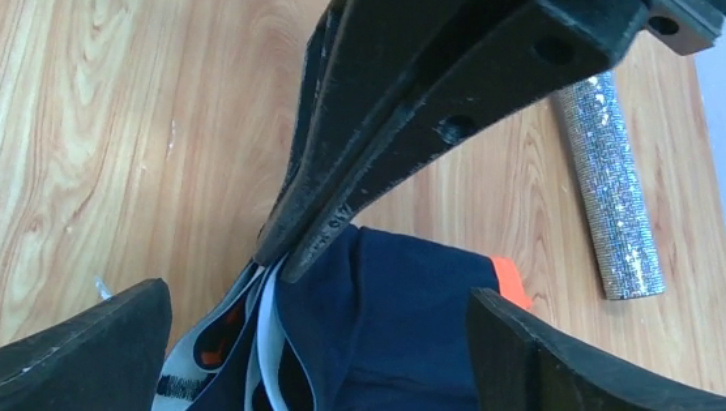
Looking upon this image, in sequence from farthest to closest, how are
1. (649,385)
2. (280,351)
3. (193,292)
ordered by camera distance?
(193,292) → (280,351) → (649,385)

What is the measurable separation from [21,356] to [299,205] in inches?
3.17

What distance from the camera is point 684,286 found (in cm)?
50.3

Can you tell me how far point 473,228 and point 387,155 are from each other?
0.697 feet

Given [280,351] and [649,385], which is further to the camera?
[280,351]

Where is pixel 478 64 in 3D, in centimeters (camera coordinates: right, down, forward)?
(2.4, -2.9, 11.7)

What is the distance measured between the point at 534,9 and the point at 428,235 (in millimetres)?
224

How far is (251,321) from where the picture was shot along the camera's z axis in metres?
0.174

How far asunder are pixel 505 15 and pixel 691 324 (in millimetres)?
484

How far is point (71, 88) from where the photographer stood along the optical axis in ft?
0.705

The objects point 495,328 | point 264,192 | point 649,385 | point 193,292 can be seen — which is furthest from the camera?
point 264,192

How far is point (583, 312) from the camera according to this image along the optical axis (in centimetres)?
39.5

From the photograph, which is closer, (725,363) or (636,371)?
(636,371)

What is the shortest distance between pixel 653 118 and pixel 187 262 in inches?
19.55

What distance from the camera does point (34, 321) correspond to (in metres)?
0.185

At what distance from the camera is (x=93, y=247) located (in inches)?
8.03

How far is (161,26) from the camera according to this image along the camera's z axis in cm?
24.7

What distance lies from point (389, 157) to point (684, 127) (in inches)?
22.39

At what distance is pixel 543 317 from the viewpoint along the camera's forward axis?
0.364 m

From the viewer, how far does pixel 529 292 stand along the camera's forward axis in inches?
14.26

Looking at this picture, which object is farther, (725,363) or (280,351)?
(725,363)

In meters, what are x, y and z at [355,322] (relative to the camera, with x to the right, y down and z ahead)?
(-0.003, 0.049, 0.233)

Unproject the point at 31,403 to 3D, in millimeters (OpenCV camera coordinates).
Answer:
(-49, 29, 79)
